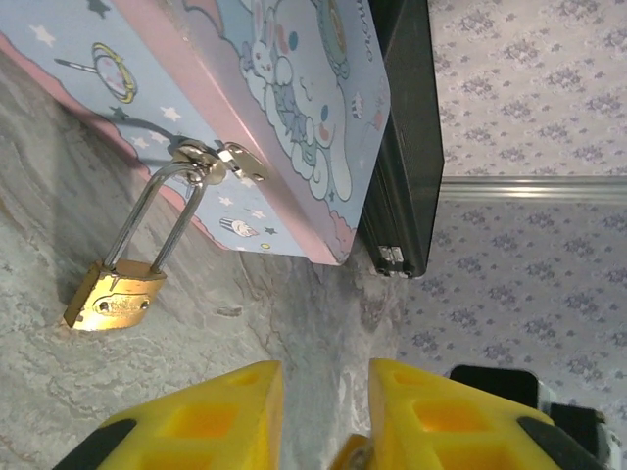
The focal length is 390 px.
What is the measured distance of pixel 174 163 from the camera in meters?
0.14

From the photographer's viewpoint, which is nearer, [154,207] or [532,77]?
[154,207]

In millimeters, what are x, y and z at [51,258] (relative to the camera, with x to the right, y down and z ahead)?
(-97, 8, 138)

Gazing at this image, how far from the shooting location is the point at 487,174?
841mm

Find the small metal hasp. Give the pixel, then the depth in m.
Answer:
[211,162], 0.140 m

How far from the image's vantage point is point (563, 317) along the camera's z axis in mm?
676

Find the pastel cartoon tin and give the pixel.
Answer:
(294, 98)

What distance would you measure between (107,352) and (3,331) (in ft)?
0.14

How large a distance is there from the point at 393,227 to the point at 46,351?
31.3 centimetres

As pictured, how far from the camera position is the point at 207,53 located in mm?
100

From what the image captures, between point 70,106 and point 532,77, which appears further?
point 532,77

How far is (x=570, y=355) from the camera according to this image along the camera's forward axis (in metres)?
0.64

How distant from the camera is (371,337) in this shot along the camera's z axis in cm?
51.1

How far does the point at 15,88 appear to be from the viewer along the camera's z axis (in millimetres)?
125

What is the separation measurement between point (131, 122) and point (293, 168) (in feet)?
0.20

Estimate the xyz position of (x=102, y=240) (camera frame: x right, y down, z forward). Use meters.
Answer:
(-0.088, 0.002, 0.156)

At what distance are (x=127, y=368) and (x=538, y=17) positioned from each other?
2.169 ft

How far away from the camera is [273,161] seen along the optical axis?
0.432 ft

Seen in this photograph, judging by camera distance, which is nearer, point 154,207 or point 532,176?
point 154,207

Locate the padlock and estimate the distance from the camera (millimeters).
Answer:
(116, 296), 142 millimeters
